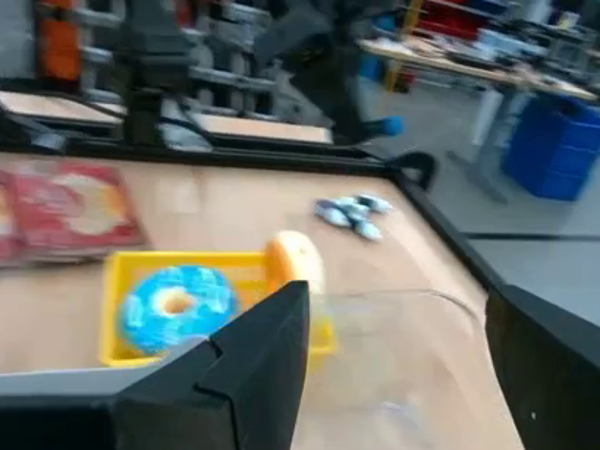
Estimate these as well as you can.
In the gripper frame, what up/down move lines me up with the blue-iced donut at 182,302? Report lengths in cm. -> Go 11.9 centimeters down.
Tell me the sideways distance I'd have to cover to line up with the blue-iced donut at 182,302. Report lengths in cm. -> Estimate: 13.0 centimeters to the left.
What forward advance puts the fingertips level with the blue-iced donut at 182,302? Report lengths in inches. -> 7.8 inches from the fingertips.
